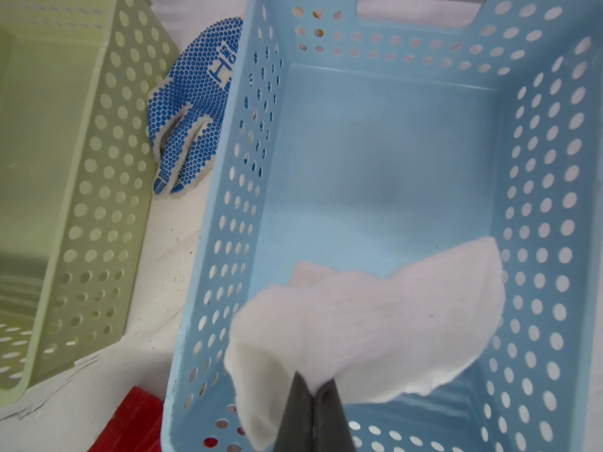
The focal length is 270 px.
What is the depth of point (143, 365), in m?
0.239
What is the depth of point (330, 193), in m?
0.231
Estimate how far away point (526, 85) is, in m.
0.201
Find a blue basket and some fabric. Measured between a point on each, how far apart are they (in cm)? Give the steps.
Blue basket: at (432, 137), depth ≈ 22.8 cm
Fabric: at (187, 101), depth ≈ 24.7 cm
Difference in the image plane ≈ 22.2 cm
Depth difference = 24.7 − 22.8 = 1.9 cm
Total distance = √(difference in the image plane² + depth difference²) = √(22.2² + 1.9²) = 22.3 cm
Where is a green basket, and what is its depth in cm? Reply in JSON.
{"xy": [47, 74], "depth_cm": 27.5}
